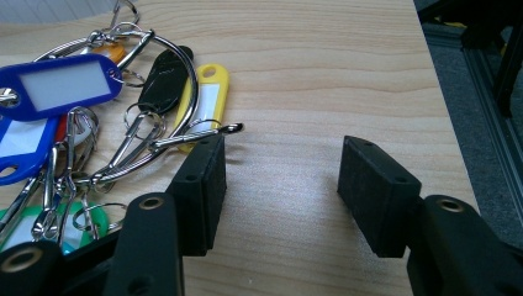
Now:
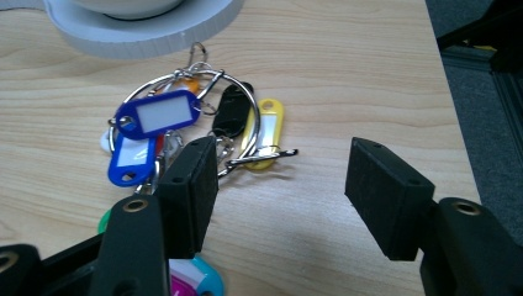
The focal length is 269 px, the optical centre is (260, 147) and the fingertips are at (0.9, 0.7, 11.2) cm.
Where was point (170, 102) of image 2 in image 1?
[74, 70]
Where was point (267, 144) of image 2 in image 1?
[202, 119]
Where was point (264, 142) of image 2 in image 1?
[201, 116]
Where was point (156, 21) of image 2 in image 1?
out of view
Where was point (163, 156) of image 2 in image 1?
[66, 141]
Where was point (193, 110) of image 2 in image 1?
[111, 81]
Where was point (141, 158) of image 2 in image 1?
[31, 145]
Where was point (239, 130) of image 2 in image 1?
[172, 103]
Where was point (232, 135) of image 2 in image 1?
[162, 110]
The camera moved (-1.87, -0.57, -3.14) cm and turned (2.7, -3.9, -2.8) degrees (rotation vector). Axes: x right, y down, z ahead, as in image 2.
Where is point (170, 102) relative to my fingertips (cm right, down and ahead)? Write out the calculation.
Same point in image 1: (74, 70)
Lens distortion: small
With the camera's turn undone = (74, 70) rotated by (-2.7, 3.9, 2.8) degrees = (105, 78)
Shift in x = 105 - 170 = -65 px
Pixels from centre = 105 - 260 = -155 px
Depth = (focal length * move right - pixels from centre * move ahead) / shift = (269 * (-1.87) - (-155) * (-3.14)) / (-65) = (-503.03 - 486.7) / (-65) = -989.73 / (-65) = 15.2 cm
Right of the camera = (x - centre x) * depth / focal length = (170 - 260) * 15.2 / 269 = -5.1 cm
Down from the camera = (y - centre y) * depth / focal length = (102 - 147) * 15.2 / 269 = -2.5 cm
Offset = (right, down, depth) - fingertips = (-5.1, -2.5, 15.2) - (0.9, 0.7, 11.2) = (-6.0, -3.2, 4.0) cm
Between the fingers? no
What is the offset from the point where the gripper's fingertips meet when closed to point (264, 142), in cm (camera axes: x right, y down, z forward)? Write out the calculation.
Same point in image 1: (201, 116)
Lens distortion: small
With the camera's turn undone = (201, 116) rotated by (-2.7, 3.9, 2.8) degrees = (221, 127)
Shift in x = 221 - 264 = -43 px
Pixels from centre = 221 - 260 = -39 px
Depth = (focal length * move right - pixels from centre * move ahead) / shift = (269 * (-1.87) - (-39) * (-3.14)) / (-43) = (-503.03 - 122.46) / (-43) = -625.49 / (-43) = 14.5 cm
Right of the camera = (x - centre x) * depth / focal length = (264 - 260) * 14.5 / 269 = 0.2 cm
Down from the camera = (y - centre y) * depth / focal length = (142 - 147) * 14.5 / 269 = -0.3 cm
Offset = (right, down, depth) - fingertips = (0.2, -0.3, 14.5) - (0.9, 0.7, 11.2) = (-0.7, -1.0, 3.3) cm
Between the fingers? no
